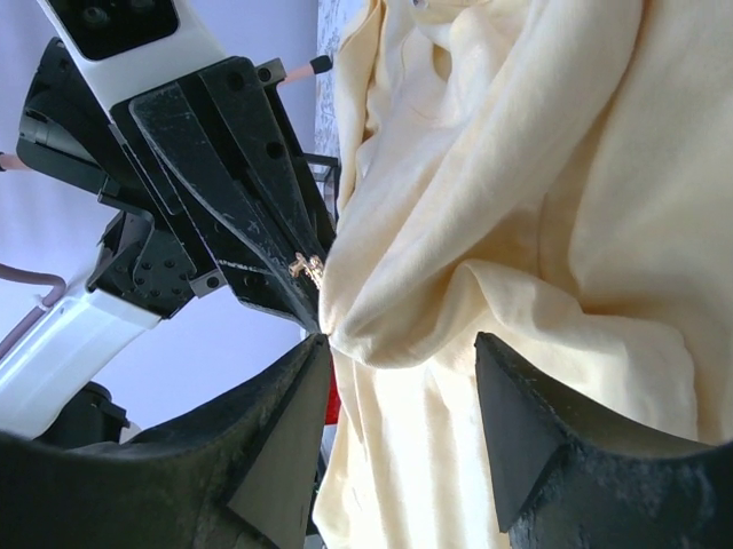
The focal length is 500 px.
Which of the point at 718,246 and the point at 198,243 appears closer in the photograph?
the point at 718,246

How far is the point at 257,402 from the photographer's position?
91mm

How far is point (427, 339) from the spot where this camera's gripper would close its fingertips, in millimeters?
29

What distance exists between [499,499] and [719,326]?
3.00 inches

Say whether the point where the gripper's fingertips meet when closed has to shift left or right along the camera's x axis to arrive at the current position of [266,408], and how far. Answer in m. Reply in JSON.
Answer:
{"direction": "left", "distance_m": 0.028}

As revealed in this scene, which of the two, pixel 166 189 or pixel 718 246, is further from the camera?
pixel 166 189

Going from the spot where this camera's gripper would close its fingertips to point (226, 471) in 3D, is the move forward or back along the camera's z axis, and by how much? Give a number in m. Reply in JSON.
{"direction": "back", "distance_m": 0.083}

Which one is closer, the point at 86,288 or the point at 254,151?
the point at 254,151

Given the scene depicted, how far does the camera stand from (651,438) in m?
0.066

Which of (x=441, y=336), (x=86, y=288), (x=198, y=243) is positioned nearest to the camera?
(x=441, y=336)

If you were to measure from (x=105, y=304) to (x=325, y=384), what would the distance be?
10.43 inches

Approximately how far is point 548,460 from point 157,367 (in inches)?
36.72

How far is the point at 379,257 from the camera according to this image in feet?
0.532

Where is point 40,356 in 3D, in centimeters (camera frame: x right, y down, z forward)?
(-23.6, 6.0, 37.5)

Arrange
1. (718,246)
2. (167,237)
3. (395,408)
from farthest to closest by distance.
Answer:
(395,408), (167,237), (718,246)

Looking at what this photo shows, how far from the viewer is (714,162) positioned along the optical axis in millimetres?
126

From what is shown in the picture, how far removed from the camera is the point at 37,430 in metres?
0.422

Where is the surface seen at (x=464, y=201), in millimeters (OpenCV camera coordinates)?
(29, -21, 143)

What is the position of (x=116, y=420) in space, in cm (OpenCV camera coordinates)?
(-24.3, 14.3, 49.9)

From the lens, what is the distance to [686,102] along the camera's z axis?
13.4cm

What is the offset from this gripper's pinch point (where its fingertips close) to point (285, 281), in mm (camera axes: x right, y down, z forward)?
(-43, -17, 52)

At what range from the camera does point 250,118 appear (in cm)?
19.9

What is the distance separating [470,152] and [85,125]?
0.715ft

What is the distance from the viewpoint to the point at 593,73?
0.123 metres

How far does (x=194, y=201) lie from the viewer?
8.43 inches

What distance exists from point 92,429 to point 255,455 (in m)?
0.471

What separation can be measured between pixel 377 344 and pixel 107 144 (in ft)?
0.666
